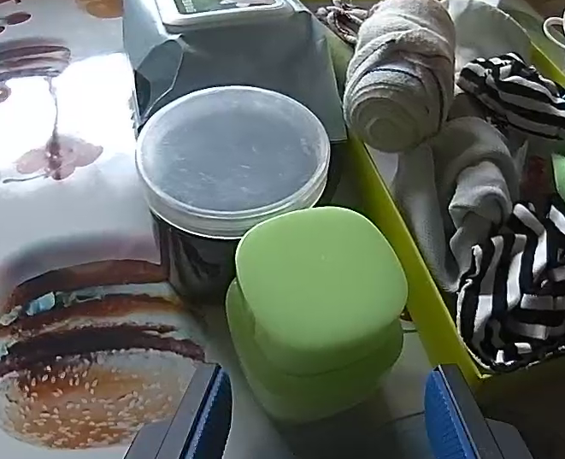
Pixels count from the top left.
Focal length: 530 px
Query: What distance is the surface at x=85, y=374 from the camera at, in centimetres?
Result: About 19.0 centimetres.
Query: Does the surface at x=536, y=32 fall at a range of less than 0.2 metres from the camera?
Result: No.
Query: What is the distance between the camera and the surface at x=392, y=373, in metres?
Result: About 0.195 metres.
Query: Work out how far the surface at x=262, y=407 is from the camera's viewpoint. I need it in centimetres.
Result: About 18.5 centimetres.
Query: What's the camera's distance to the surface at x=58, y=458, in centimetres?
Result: About 16.6 centimetres.
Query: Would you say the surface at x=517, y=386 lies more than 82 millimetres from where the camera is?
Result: Yes.
